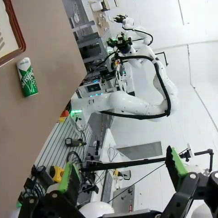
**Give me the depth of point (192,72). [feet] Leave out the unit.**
13.3

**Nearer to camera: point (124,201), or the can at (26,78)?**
can at (26,78)

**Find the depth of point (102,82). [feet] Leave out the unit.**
10.6

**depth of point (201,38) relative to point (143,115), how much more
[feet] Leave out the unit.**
8.2

